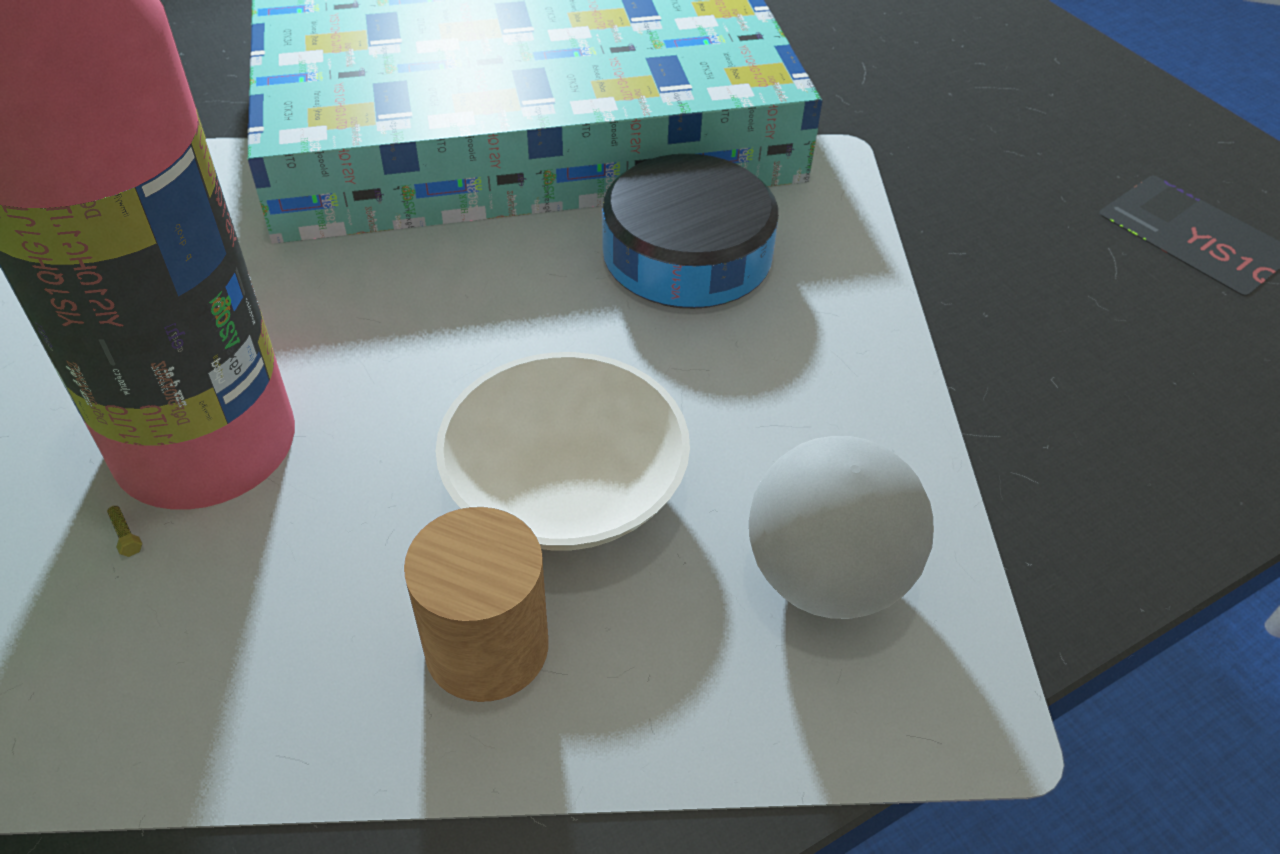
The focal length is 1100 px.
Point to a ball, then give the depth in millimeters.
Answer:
(841, 527), 369 millimeters

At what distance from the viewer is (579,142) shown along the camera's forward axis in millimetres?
545

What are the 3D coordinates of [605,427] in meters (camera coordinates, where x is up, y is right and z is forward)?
(0.000, -0.015, 0.466)

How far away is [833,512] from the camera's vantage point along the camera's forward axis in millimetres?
370

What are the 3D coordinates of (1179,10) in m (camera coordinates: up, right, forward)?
(0.995, 1.289, 2.618)

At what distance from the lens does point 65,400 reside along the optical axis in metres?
0.479

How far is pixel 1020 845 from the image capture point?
1286 millimetres

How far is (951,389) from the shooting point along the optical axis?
19.58 inches

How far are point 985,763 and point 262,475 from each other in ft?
0.982

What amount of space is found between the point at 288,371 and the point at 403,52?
0.195 metres

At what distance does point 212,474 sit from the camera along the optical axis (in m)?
0.431

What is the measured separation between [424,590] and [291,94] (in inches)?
12.26

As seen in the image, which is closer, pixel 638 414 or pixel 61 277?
pixel 61 277

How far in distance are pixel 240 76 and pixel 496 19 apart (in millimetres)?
169

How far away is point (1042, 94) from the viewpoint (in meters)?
0.662

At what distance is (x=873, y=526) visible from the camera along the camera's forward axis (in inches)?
14.53

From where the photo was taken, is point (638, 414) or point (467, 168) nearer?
point (638, 414)

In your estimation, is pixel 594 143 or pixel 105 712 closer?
pixel 105 712

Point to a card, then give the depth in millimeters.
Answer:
(1197, 234), 575 millimeters
